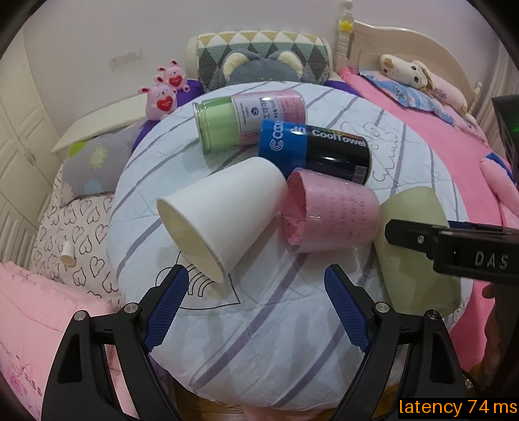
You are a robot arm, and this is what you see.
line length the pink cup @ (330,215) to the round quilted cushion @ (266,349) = 107 mm.
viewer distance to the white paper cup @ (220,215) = 114 mm.
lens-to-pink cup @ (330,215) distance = 130 mm.
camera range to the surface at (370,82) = 817 mm.
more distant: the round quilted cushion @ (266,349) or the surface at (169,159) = The surface at (169,159).
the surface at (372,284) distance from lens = 146 mm.
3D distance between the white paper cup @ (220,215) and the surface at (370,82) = 1229 mm.
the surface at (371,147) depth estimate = 252 mm.
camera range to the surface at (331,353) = 116 mm.
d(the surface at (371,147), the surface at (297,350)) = 280 mm.
